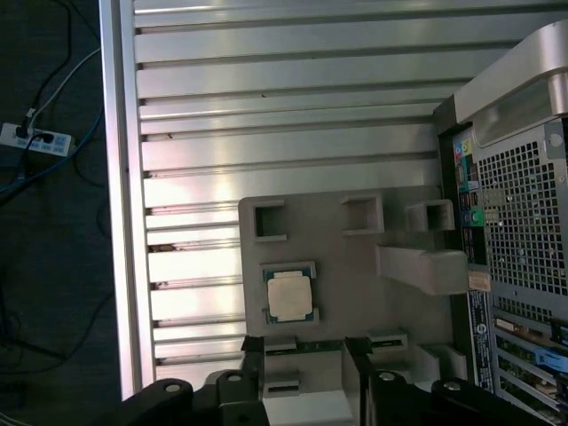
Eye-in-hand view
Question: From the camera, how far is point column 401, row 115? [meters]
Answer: 0.383

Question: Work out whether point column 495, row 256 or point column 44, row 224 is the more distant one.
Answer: point column 44, row 224

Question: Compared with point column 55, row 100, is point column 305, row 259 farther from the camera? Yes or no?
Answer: No.

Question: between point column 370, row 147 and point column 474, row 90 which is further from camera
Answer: point column 370, row 147

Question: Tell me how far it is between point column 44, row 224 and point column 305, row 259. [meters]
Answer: 1.144

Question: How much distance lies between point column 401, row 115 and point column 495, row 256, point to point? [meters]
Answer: 0.173

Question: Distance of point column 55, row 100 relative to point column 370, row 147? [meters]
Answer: 1.229

